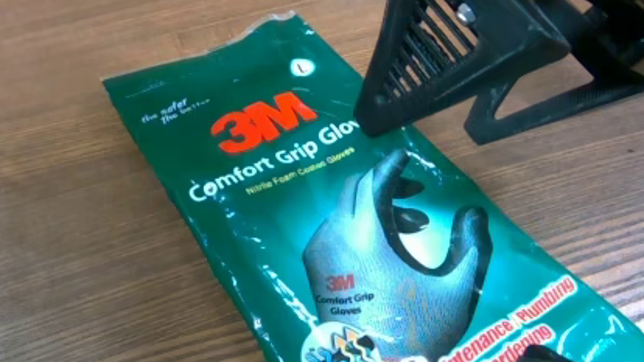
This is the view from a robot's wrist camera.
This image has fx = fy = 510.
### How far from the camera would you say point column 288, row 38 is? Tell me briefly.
Looks like 0.330m.

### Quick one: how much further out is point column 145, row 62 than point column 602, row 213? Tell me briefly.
It's 0.053m farther away.

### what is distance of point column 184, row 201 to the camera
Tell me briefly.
About 0.242m from the camera.

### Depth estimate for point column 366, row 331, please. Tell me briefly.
Roughly 0.208m from the viewpoint.

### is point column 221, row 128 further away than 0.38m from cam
no

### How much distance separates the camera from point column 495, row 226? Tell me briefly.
The camera is 0.240m from point column 495, row 226.

